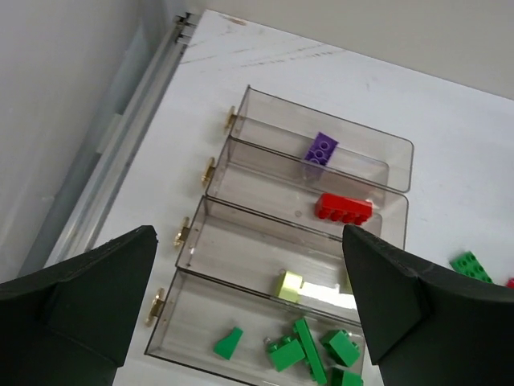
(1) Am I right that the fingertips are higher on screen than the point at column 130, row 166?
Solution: no
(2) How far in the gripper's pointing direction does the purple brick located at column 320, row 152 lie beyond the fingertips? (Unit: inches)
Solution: 9.2
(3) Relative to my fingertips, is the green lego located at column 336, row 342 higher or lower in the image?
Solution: lower
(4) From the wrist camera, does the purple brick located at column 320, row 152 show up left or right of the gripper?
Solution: right
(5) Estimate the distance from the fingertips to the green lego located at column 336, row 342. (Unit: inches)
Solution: 9.2
